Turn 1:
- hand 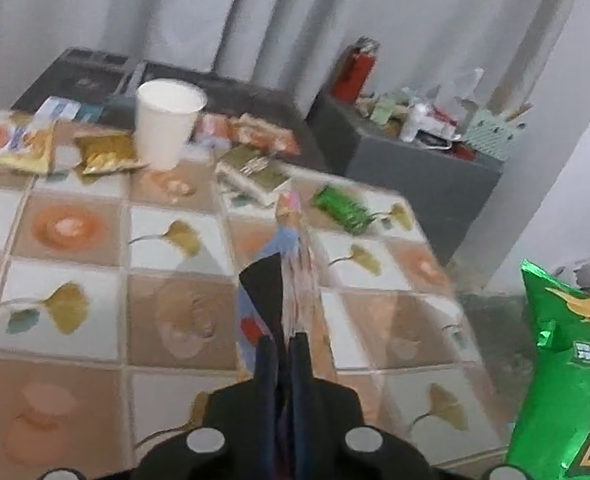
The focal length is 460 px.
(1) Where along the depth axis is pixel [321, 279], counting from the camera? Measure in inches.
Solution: 17.8
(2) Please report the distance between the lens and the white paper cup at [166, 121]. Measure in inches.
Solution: 17.9
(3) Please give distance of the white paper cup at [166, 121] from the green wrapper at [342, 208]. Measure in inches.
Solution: 9.0
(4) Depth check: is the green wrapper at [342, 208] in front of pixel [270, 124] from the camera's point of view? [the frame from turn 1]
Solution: yes
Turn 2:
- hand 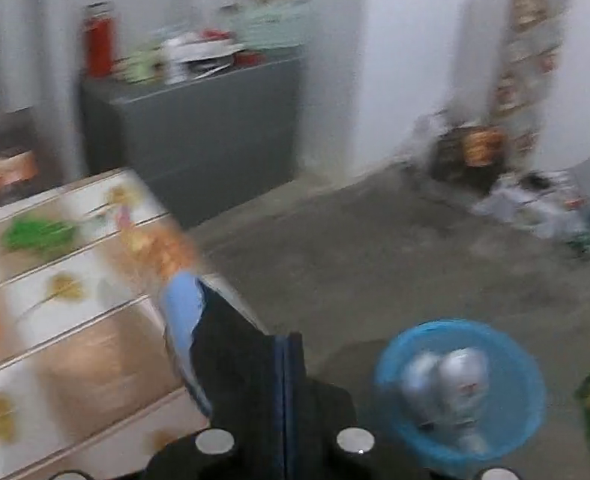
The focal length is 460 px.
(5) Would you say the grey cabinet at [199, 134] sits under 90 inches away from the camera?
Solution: yes
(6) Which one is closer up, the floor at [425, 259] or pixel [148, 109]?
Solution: pixel [148, 109]
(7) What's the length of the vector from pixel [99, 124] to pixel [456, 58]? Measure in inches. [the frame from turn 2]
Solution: 50.9
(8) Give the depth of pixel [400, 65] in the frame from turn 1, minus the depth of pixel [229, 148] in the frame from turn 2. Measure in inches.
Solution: 7.2
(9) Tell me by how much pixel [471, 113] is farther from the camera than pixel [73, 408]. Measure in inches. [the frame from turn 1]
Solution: 40.2
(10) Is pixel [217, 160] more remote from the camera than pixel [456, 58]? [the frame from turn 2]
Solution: no
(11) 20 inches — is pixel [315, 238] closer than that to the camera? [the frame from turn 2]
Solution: no
